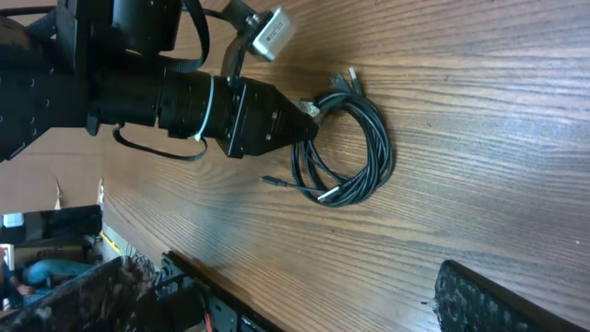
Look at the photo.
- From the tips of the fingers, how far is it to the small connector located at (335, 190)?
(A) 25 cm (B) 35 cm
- (A)
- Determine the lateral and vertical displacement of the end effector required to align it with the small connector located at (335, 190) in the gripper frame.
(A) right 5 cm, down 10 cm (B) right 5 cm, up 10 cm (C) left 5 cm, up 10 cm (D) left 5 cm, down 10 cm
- (A)
